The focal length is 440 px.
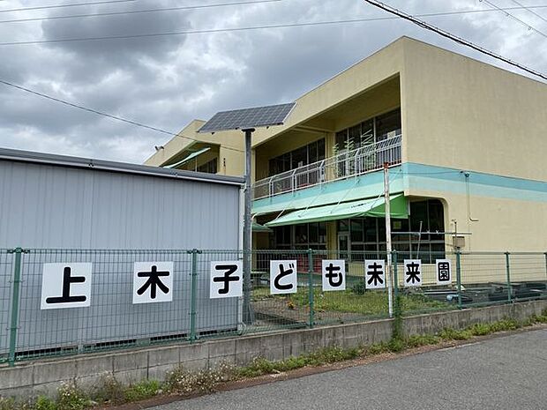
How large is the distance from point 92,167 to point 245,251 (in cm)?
273

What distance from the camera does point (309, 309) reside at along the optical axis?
803 cm

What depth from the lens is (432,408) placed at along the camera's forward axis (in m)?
5.10

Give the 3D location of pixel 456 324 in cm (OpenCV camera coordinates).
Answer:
(395, 257, 952)

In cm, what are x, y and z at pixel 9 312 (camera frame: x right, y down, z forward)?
(-342, 139, 571)

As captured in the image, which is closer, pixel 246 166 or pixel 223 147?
pixel 246 166

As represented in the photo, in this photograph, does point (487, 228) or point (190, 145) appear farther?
point (190, 145)

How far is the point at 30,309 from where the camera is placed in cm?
589

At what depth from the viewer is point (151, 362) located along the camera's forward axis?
19.1 ft

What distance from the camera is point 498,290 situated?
436 inches

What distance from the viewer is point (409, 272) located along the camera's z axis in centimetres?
922

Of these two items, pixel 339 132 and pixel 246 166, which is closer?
pixel 246 166

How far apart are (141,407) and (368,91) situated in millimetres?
13230

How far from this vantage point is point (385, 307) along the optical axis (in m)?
9.02

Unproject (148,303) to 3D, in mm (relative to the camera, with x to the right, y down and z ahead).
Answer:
(-1904, 1507, 6727)

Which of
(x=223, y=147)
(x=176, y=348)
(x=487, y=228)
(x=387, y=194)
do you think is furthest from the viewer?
(x=223, y=147)

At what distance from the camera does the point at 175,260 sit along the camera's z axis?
7121mm

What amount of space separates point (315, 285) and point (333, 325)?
87cm

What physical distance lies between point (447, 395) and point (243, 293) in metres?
3.47

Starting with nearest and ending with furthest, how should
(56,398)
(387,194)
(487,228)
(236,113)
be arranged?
(56,398), (387,194), (236,113), (487,228)

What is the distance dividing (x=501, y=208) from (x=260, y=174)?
1425 centimetres

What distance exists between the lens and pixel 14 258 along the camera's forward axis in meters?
5.76

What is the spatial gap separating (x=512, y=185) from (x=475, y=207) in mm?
2327
